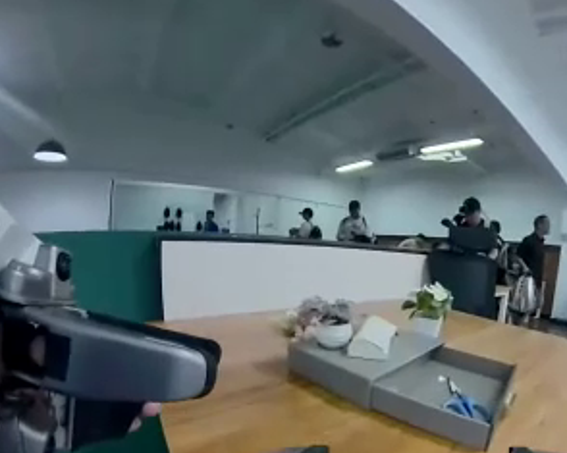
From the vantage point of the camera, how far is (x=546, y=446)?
0.582ft

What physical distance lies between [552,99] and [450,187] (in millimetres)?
3090

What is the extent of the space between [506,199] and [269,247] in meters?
5.116

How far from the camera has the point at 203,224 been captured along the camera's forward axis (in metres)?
6.370

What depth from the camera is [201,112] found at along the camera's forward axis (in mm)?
6084

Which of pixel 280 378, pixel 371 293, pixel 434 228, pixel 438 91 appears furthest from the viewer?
pixel 434 228

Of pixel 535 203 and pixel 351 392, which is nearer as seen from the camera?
pixel 351 392

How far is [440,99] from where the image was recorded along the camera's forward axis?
12.781ft

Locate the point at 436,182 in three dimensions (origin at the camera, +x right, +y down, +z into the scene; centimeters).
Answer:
(298.1, -104.0, 549.2)

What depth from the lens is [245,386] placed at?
0.423m

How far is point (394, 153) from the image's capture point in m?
5.477

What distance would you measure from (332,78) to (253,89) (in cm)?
133.8

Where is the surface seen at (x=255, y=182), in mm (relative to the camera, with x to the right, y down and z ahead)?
(-580, -906, 6528)

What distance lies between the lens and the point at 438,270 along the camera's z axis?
1.217 meters

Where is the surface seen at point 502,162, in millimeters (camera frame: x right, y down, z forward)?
(3766, -1414, 4403)

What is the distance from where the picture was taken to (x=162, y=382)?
0.125 m

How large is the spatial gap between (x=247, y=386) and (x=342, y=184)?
6.608 meters

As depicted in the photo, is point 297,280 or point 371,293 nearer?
point 297,280

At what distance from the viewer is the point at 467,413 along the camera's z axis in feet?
0.879

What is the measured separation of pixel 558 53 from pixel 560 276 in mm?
3256

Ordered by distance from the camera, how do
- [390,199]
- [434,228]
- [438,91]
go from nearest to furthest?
[438,91] < [434,228] < [390,199]

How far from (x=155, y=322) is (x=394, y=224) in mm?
5719

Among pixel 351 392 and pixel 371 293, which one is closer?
pixel 351 392
